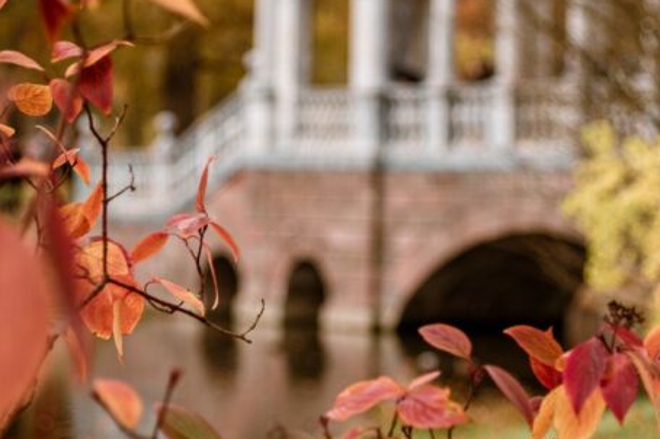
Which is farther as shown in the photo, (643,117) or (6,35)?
(6,35)

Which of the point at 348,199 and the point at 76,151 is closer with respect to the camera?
the point at 76,151

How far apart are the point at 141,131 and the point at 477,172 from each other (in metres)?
11.4

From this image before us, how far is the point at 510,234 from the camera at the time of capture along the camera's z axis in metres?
13.5

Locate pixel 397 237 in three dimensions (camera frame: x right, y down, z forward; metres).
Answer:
(0.83, 0.22, 14.31)

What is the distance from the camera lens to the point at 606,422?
8.16m

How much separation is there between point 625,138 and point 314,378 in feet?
14.7

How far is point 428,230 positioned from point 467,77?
7076 millimetres

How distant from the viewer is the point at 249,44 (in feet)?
69.7

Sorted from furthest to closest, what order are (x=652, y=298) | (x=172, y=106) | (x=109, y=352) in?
(x=172, y=106) → (x=109, y=352) → (x=652, y=298)

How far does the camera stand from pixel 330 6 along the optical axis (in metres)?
22.4

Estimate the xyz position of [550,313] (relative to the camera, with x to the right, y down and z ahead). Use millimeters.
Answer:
(3101, 1314, 16396)

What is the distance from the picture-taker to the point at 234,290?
18.0m

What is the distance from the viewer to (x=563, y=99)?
438 inches

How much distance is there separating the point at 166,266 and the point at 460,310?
4.02 m

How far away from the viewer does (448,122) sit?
14088 millimetres

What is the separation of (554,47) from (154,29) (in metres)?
9.65

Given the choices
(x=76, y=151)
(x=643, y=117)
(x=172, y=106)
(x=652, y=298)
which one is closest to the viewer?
(x=76, y=151)

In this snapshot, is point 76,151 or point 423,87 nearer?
point 76,151

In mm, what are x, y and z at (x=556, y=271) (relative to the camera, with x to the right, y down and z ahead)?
(1797, 409, 9231)

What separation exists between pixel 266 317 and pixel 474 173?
11.0ft

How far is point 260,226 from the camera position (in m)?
15.3

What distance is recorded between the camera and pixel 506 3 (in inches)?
440
